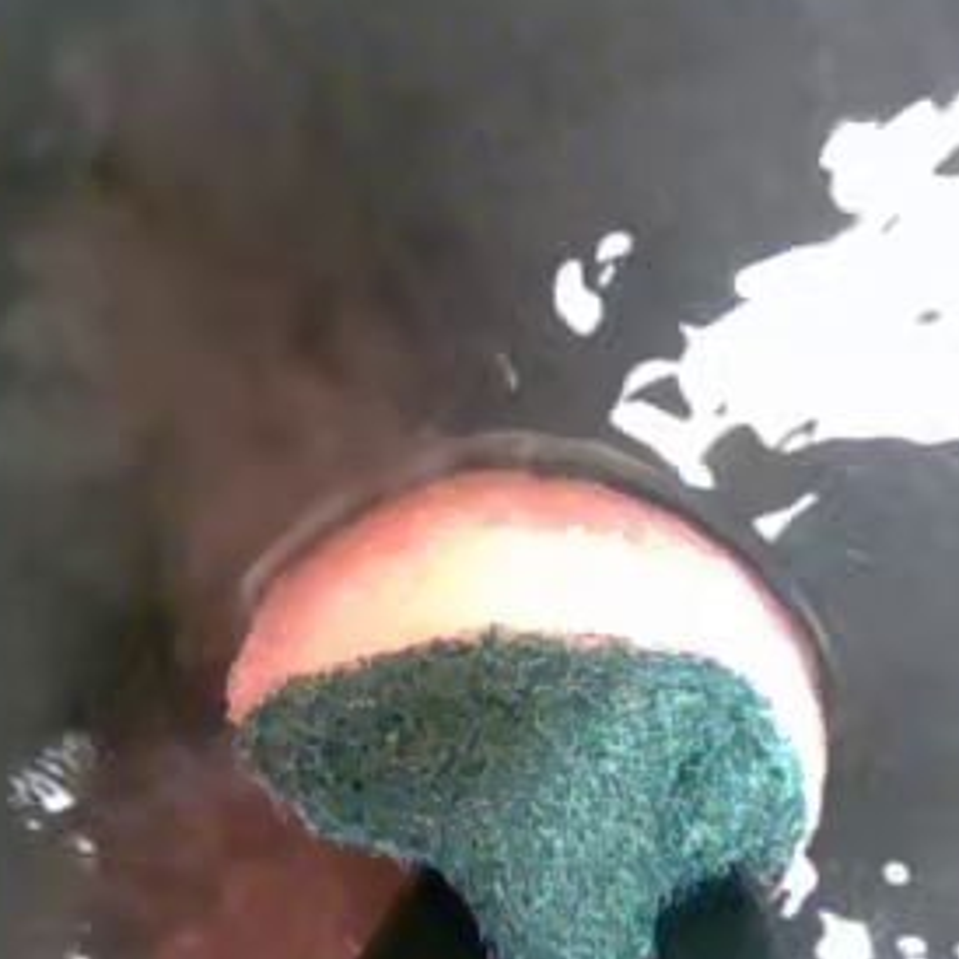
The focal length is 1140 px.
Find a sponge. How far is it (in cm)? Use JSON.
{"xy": [523, 708], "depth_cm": 7.0}
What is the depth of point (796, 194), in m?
0.090
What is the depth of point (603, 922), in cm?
6.7
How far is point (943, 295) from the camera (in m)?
0.091
